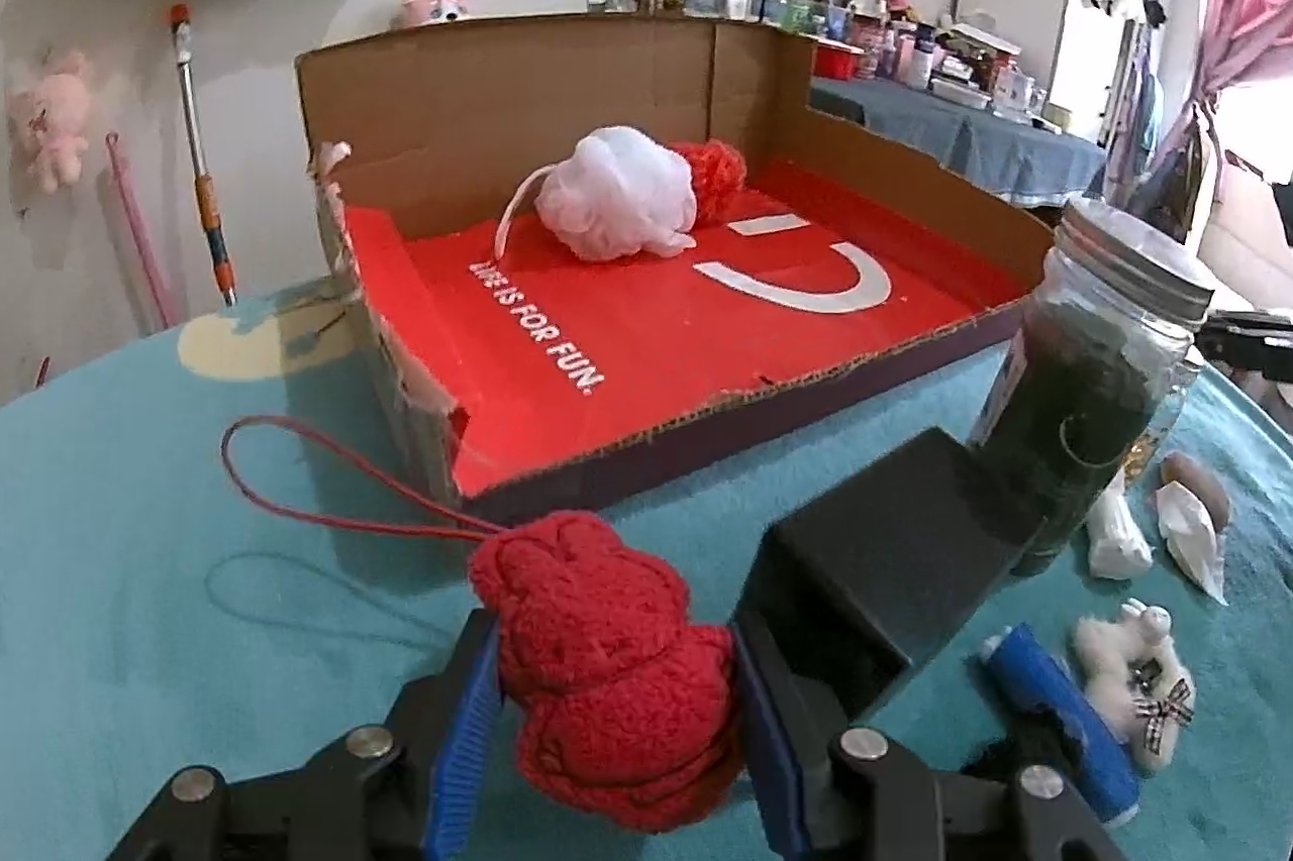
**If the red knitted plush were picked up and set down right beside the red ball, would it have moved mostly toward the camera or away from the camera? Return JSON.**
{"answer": "away from the camera"}

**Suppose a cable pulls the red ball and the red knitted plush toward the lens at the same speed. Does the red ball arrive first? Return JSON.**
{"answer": "no"}

